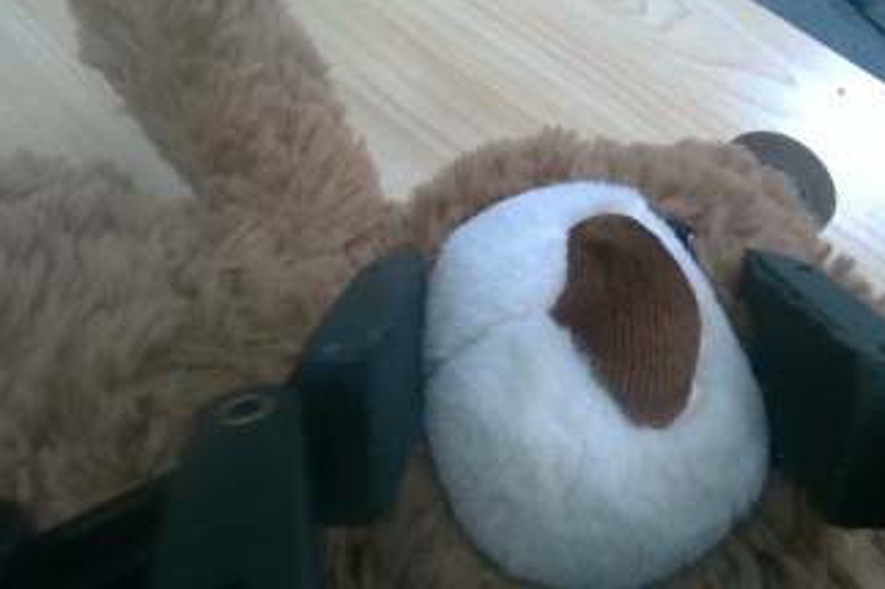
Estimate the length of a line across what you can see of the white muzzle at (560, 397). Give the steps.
Real size ≈ 4.9 cm
Opposite edges: (432, 445), (732, 333)
Size in the image = √((732 - 432)² + (445 - 333)²) = 320 px
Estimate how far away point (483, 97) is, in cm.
23.6
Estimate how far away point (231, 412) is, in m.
0.07
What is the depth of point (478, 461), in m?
0.08
